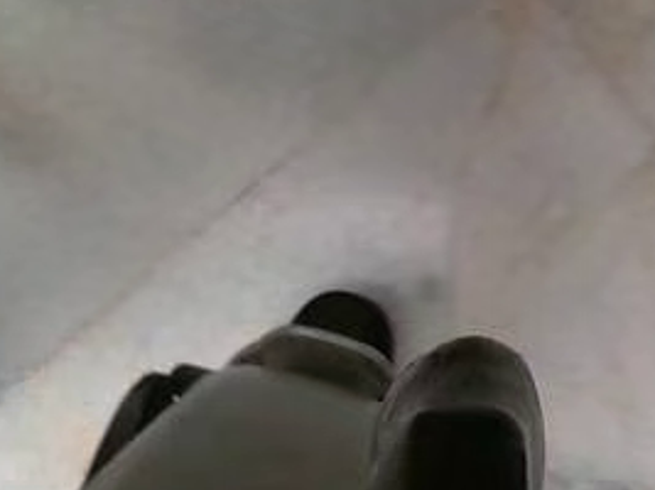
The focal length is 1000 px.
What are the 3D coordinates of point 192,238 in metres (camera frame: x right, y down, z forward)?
(-0.081, -0.003, 0.631)

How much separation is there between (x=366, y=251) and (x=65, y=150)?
0.20m

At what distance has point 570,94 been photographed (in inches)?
24.32

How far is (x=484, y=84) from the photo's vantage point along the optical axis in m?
0.62

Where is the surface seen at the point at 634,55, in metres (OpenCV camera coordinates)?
(0.196, -0.122, 0.613)

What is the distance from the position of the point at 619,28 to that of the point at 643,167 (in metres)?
0.09

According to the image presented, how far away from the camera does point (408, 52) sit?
2.055 feet

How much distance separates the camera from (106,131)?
637 millimetres

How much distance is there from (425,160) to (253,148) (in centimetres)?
10.8

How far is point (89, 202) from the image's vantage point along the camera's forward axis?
25.05 inches

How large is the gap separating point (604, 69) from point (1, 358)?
0.42 m

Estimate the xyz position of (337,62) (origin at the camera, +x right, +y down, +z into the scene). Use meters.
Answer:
(0.008, -0.115, 0.631)

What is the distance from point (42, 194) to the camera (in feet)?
2.09

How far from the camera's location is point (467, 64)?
2.044 feet

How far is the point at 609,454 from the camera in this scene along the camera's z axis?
60.7 cm

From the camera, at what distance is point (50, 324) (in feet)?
2.09
